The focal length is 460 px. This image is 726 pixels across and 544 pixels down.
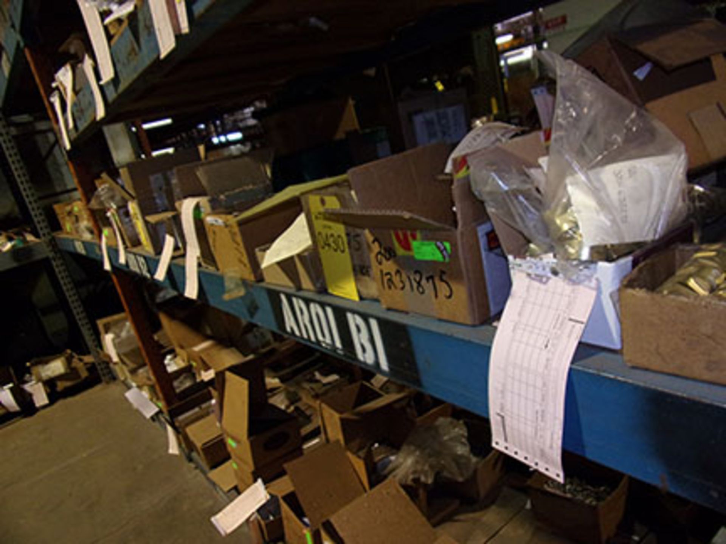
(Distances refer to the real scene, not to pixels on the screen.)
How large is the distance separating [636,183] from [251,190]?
103 centimetres

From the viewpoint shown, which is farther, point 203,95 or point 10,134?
point 10,134

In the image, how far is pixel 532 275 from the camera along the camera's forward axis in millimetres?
519

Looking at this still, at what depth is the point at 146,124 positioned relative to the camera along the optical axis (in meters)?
4.08

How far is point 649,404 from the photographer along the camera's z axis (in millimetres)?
420

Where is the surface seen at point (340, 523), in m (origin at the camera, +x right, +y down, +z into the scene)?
(-0.06, 0.67, 1.23)

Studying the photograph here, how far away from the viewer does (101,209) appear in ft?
6.96

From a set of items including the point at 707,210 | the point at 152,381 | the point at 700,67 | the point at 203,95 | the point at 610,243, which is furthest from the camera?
the point at 152,381

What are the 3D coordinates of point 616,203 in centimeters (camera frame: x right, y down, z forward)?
(27, -7, 49)

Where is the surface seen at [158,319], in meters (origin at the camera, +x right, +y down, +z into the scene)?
(-1.60, 0.37, 3.59)

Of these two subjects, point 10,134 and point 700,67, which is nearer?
point 700,67

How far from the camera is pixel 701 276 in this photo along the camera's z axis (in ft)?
1.41

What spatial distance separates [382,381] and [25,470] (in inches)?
84.7

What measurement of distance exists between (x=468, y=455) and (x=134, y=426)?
7.00 ft

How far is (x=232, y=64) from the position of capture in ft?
4.22

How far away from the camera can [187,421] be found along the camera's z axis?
7.52 feet

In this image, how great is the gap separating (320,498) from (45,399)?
2803mm

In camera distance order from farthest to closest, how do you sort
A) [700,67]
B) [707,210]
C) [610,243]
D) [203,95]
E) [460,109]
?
[203,95]
[460,109]
[700,67]
[707,210]
[610,243]

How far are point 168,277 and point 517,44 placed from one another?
562 centimetres

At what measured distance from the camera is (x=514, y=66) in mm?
6145

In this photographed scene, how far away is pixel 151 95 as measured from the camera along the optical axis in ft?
4.88

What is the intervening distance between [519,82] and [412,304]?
5.72 metres

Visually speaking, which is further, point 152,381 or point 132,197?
point 152,381
